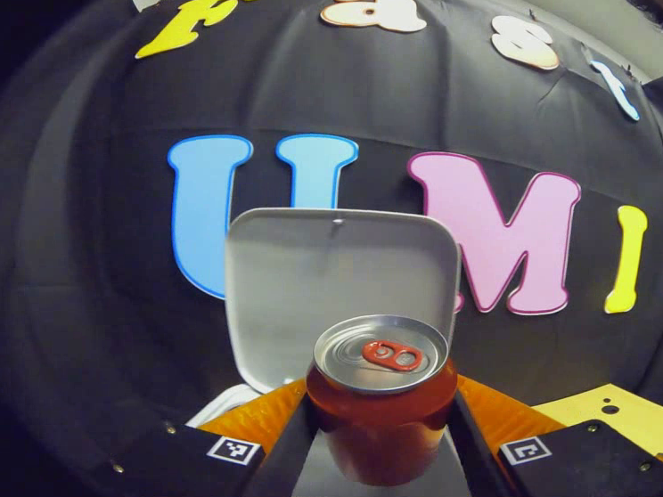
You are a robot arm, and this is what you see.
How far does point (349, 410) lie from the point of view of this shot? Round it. 9 centimeters
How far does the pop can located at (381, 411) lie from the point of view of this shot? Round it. 9 centimeters
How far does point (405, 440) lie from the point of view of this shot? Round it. 9 centimeters
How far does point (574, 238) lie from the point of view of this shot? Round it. 41 centimeters
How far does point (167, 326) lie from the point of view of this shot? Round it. 48 centimeters
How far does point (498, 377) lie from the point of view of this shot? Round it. 45 centimeters
